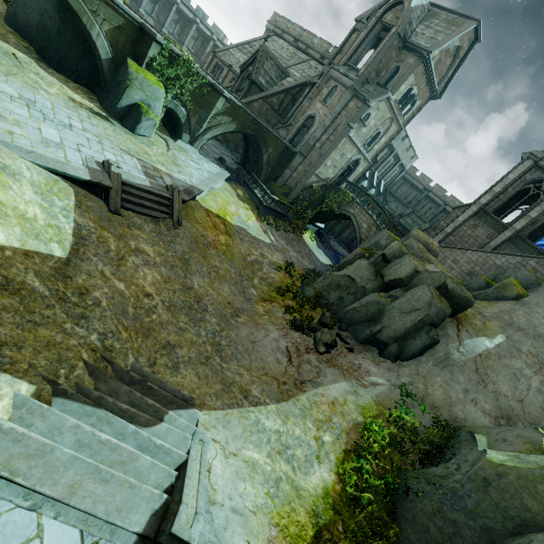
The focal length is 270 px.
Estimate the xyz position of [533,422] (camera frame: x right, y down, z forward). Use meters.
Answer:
(11.17, 6.45, 11.62)

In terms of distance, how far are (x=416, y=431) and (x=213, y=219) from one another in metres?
14.9

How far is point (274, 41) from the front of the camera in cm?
3691

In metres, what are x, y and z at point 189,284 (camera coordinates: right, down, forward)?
(-3.44, 0.52, 11.41)

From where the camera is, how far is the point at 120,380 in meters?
6.73

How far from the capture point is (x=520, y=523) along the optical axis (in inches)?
257

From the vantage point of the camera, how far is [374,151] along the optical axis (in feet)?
99.9

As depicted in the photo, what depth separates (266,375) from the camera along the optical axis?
34.4ft

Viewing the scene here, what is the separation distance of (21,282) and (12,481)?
4.32 metres

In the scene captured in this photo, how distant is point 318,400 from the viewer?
10242 millimetres

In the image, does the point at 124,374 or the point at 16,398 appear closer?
the point at 16,398

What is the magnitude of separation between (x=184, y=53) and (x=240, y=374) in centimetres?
1917

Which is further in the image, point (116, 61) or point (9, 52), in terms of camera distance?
point (116, 61)

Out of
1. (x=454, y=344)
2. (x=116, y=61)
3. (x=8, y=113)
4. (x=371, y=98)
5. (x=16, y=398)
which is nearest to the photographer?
(x=16, y=398)

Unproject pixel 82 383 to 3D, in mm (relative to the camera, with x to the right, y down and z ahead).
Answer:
(-4120, 2424, 5898)

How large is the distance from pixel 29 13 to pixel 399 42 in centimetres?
2730

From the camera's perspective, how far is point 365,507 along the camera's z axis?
7730 millimetres

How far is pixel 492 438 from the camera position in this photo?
9.22 metres

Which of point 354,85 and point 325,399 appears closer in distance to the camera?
point 325,399

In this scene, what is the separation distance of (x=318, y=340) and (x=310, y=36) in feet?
128

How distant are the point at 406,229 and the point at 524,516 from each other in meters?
39.4

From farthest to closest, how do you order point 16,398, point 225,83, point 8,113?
1. point 225,83
2. point 8,113
3. point 16,398

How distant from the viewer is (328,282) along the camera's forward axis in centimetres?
1797
